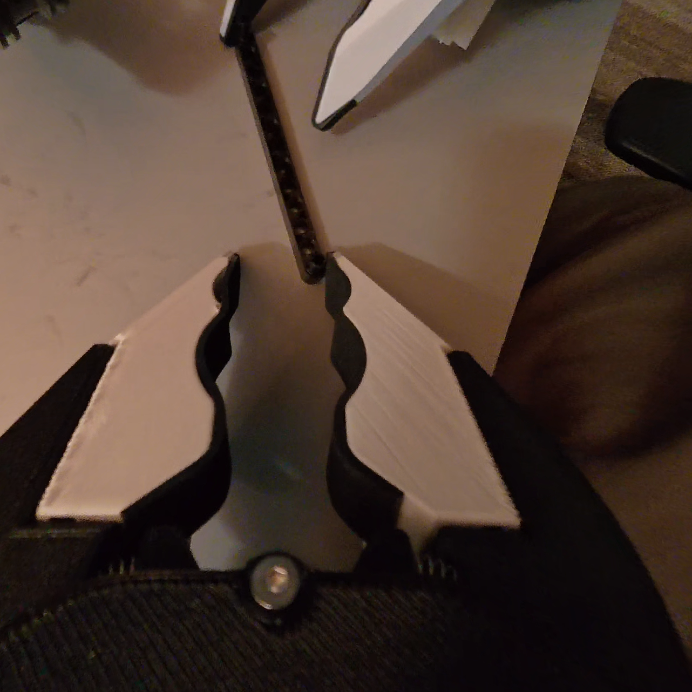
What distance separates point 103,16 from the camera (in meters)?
0.15

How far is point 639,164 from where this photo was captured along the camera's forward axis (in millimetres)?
330

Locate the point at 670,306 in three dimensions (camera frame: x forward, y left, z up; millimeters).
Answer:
(183, -119, 16)

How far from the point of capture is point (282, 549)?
0.14m

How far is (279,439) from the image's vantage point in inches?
5.71

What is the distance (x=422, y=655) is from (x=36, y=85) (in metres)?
0.20

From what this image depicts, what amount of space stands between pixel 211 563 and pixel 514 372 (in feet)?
0.43

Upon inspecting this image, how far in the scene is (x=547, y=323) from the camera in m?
0.19

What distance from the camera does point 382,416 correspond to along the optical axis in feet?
0.27

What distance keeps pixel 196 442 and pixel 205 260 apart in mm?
91

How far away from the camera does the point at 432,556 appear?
0.230 feet

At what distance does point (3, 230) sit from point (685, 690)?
185 mm

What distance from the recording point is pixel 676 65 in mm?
1276

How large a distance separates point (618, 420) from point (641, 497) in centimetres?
2.5

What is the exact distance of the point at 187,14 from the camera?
0.515 ft

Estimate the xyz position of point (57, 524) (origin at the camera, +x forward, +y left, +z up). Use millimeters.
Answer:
(59, 42, -25)

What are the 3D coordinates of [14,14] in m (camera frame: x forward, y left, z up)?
(0.087, 0.079, 0.079)
